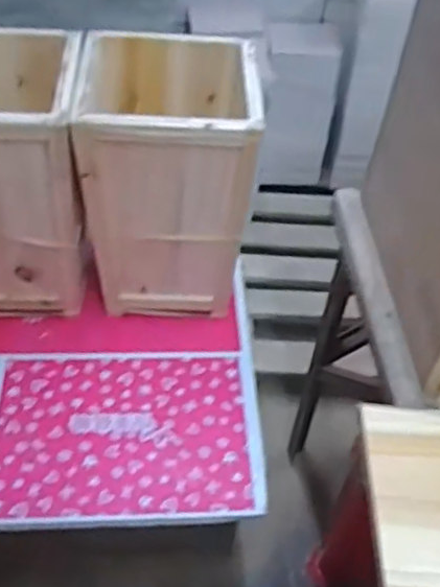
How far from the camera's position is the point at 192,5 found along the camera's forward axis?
173.3 centimetres

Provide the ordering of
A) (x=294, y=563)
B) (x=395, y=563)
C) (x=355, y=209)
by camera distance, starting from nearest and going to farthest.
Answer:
(x=395, y=563)
(x=355, y=209)
(x=294, y=563)

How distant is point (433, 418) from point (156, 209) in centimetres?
48.4

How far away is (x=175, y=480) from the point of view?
0.909 meters

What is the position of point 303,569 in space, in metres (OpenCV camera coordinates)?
(0.164, 0.549, 1.271)

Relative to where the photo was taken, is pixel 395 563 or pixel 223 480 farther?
pixel 223 480

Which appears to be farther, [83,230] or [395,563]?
[83,230]

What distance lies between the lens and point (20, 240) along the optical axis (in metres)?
0.987

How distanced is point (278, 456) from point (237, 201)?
0.677 metres

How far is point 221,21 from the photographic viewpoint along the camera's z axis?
5.858 ft

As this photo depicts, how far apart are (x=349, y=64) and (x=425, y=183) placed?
1.120 metres

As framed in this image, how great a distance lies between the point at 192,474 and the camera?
0.917 meters

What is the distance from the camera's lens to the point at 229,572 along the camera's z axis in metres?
1.206

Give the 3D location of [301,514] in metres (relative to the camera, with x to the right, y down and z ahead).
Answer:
(0.170, 0.467, 1.360)

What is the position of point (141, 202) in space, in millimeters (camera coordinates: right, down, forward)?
(-111, -126, 937)

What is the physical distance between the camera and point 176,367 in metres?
1.048

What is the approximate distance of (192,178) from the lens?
0.910m

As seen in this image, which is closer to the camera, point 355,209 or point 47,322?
point 355,209

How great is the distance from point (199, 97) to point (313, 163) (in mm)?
842

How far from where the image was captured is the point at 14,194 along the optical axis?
2.996ft

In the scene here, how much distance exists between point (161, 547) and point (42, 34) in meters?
0.881

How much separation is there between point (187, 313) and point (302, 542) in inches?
22.02

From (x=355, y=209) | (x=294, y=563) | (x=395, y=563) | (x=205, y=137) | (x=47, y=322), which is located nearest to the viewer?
(x=395, y=563)
